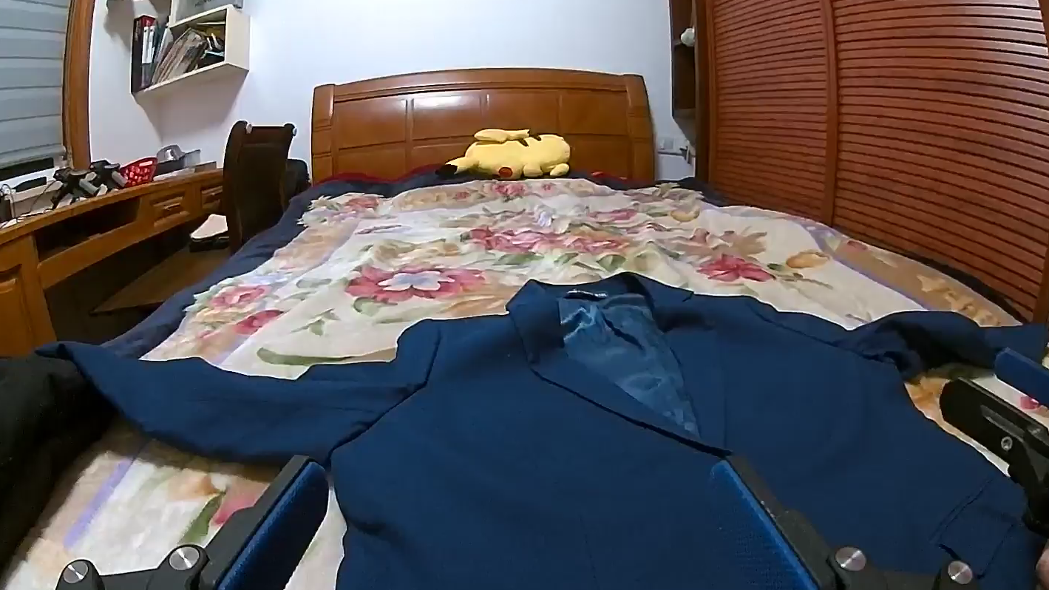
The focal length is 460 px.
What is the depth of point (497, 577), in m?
0.192
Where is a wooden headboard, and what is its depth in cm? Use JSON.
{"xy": [483, 119], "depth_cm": 171.8}
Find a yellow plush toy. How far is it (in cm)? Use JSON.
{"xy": [514, 153], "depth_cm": 159.2}
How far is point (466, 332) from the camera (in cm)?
42.4
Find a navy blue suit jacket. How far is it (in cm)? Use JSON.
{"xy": [528, 452], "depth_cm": 27.4}
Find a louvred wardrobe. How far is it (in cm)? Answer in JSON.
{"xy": [860, 59], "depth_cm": 76.1}
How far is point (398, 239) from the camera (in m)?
0.940
